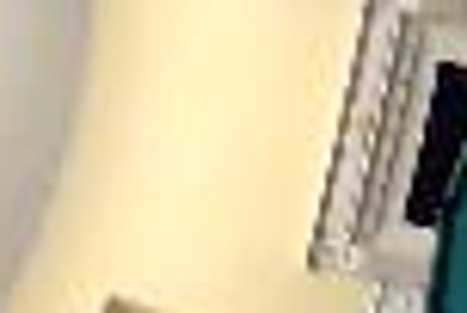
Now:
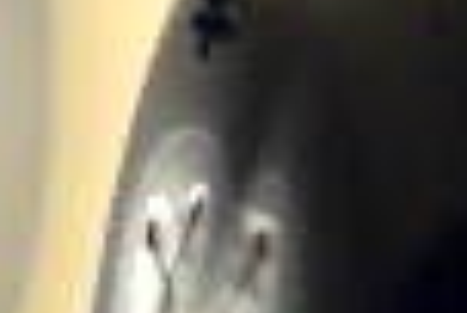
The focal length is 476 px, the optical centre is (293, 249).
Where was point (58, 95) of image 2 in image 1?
[90, 86]
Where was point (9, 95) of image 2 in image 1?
[43, 77]
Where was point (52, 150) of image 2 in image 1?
[75, 138]
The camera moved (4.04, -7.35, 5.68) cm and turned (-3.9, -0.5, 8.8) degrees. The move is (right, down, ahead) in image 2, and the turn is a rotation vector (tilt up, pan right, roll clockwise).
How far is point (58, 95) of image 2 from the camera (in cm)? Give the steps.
Match in image 1: (90, 86)
Lens distortion: too large to triangulate
Estimated depth ≈ 333.0 cm
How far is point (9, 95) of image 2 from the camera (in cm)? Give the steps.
Match in image 1: (43, 77)
Lens distortion: too large to triangulate
Estimated depth ≈ 308.1 cm
